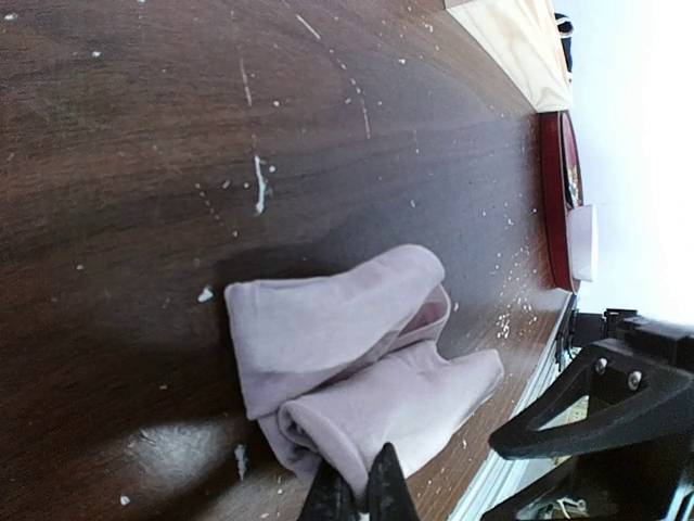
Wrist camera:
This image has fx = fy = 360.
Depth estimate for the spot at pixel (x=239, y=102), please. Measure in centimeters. 9.1 cm
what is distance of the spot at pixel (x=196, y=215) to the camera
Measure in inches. 3.3 in
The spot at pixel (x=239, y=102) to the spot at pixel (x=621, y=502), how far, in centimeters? 19.4 cm
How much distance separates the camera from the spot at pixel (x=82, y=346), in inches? 2.4 in
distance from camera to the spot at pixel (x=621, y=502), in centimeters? 9.7 cm
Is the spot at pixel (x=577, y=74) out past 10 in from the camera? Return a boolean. true
